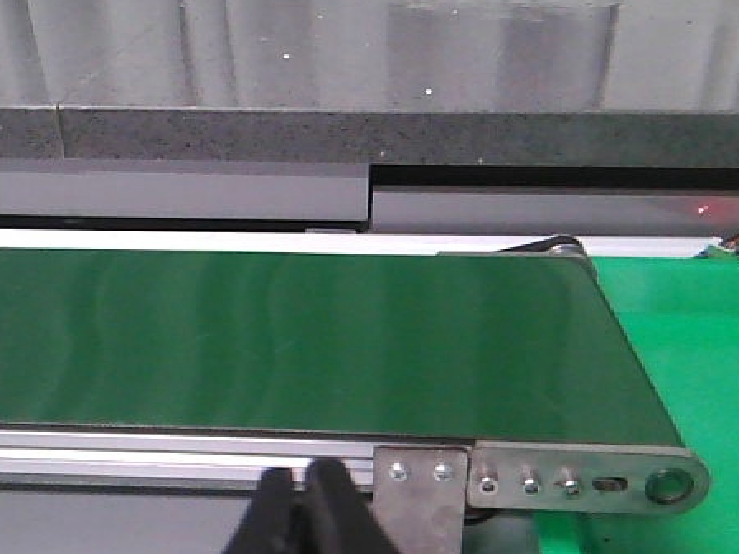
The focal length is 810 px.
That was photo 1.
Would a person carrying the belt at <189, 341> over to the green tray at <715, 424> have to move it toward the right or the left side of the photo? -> Right.
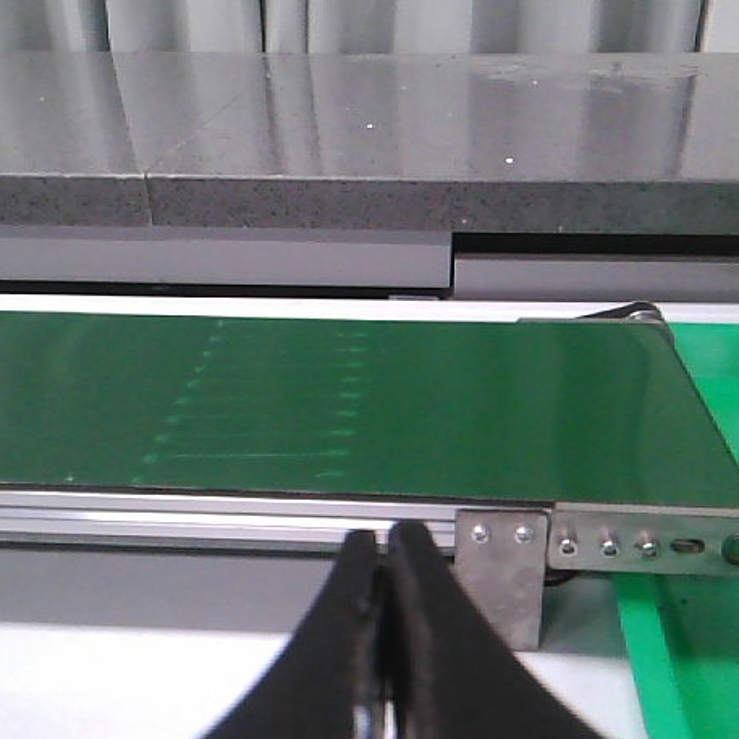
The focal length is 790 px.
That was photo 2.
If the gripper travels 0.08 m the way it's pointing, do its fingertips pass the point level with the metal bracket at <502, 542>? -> No.
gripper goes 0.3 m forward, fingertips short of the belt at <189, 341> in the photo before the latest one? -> No.
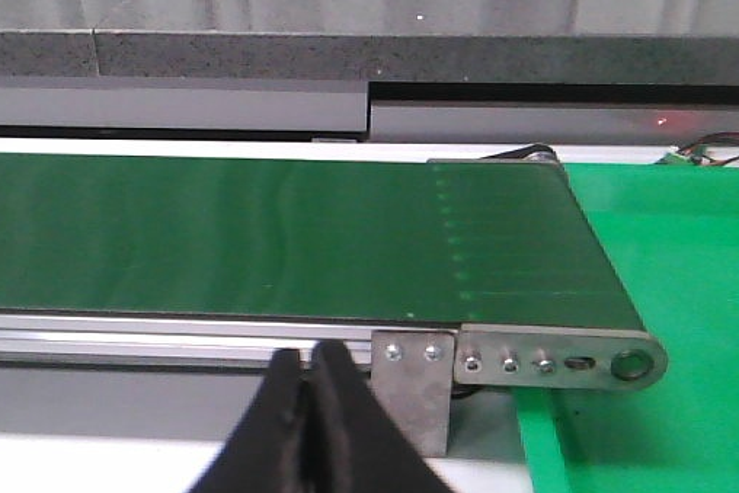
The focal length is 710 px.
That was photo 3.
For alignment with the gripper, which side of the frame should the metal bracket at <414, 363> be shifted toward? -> Left.
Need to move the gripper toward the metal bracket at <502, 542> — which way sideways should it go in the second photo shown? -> Right.
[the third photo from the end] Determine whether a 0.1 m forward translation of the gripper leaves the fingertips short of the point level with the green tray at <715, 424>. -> Yes.
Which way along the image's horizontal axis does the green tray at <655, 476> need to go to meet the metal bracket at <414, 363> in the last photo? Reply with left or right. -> Left.
